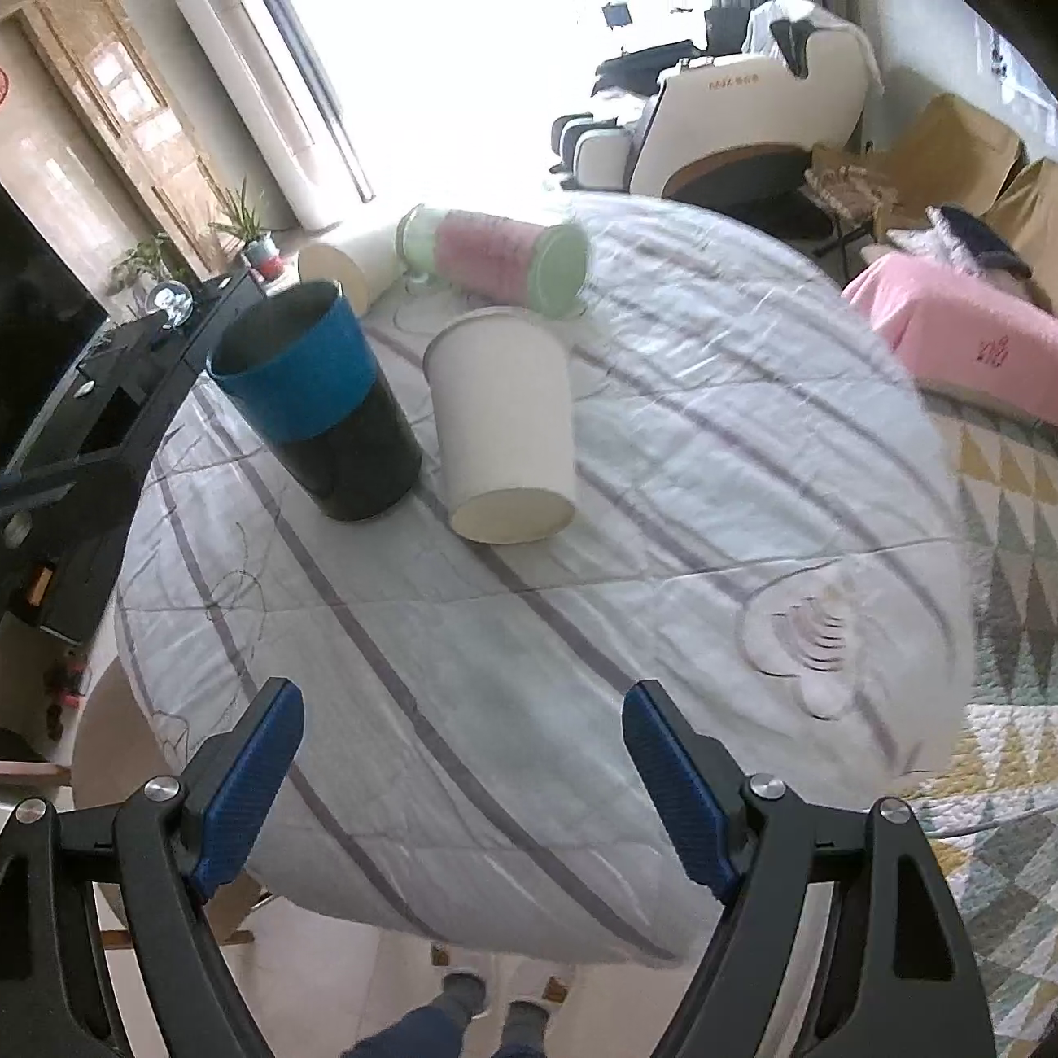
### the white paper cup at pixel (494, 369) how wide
0.057 metres

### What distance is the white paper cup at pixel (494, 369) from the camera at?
0.200 metres

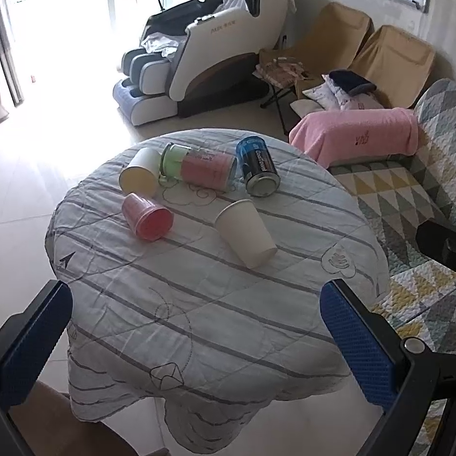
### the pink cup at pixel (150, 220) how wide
0.057 metres

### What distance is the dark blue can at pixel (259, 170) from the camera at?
0.526 metres

